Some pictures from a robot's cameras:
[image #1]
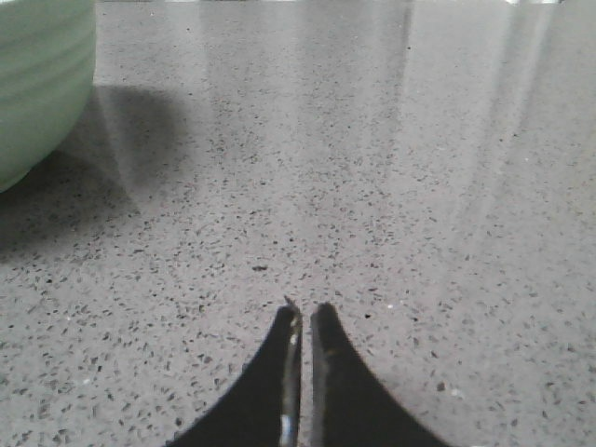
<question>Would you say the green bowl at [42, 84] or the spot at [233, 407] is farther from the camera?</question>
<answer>The green bowl at [42, 84]</answer>
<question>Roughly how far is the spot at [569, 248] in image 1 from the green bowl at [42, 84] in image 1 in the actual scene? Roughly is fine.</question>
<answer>23 cm</answer>
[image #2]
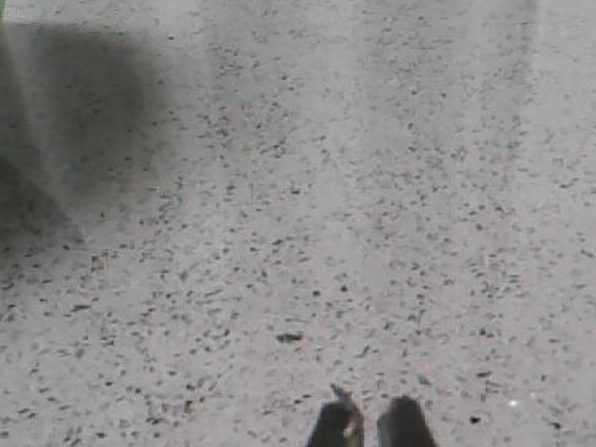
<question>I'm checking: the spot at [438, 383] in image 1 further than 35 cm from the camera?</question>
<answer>No</answer>
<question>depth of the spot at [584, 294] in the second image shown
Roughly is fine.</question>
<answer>20 cm</answer>
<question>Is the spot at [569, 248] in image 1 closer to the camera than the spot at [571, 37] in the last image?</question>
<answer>Yes</answer>
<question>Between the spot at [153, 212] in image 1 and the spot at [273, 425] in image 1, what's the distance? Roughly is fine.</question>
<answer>17 cm</answer>
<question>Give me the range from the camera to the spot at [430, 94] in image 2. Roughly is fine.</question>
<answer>30 cm</answer>
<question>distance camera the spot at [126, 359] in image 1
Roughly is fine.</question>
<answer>16 cm</answer>
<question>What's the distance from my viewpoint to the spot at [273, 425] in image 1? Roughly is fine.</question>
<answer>7 cm</answer>
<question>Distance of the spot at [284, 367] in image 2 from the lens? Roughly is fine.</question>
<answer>18 cm</answer>
